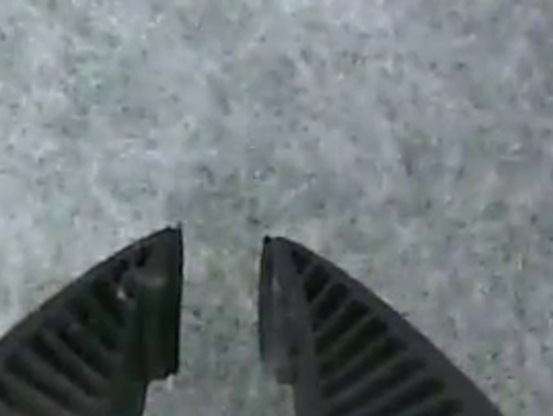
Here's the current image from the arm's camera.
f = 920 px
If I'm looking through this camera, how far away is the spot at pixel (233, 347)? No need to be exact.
The camera is 7in from the spot at pixel (233, 347).
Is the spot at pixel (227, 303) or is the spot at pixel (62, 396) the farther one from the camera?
That would be the spot at pixel (227, 303).
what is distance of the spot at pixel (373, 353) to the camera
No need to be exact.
About 4in from the camera.
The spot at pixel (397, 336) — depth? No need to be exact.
I'd estimate 4in.
